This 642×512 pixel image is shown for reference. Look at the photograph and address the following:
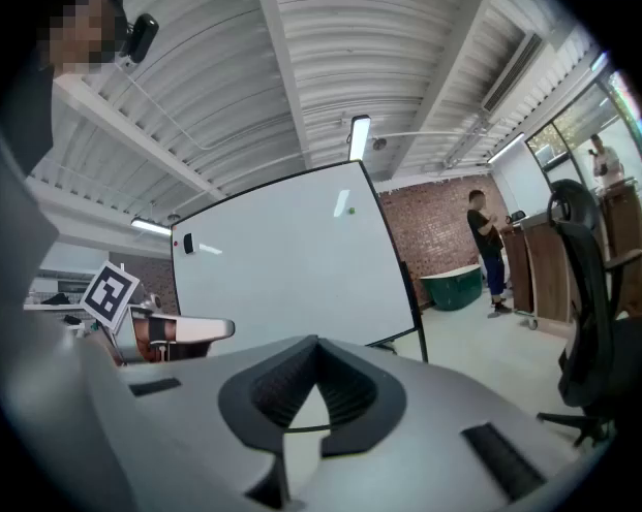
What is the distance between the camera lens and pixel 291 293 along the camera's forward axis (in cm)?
68.5

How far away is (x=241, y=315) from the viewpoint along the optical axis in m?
0.676

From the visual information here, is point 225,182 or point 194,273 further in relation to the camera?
point 225,182

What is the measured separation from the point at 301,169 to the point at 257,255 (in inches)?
86.29

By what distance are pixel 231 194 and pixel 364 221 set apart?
8.655ft

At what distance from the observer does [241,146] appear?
62.07 inches

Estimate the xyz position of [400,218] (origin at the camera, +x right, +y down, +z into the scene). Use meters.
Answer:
(1.566, -0.738, 2.860)

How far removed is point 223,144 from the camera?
4.726ft

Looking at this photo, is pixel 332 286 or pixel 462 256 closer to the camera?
pixel 332 286

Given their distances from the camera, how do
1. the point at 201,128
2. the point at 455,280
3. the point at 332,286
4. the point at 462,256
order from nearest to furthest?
the point at 332,286 < the point at 201,128 < the point at 455,280 < the point at 462,256

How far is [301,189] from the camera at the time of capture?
747 mm

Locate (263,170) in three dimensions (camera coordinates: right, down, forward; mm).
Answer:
(-883, -1312, 2145)

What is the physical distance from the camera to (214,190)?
2.077 m

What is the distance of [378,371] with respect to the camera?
0.229 feet

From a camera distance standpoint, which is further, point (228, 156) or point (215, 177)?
point (215, 177)

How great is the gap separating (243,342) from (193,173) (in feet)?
7.360

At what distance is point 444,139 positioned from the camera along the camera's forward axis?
2.129 metres

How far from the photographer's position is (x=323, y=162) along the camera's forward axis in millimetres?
2339

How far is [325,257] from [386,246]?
0.945ft

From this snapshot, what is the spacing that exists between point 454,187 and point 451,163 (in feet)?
1.907

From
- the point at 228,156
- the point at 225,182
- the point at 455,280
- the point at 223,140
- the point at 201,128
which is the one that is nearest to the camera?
the point at 201,128

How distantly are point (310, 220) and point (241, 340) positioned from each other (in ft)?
2.210

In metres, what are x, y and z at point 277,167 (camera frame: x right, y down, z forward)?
(-0.665, -1.367, 2.181)
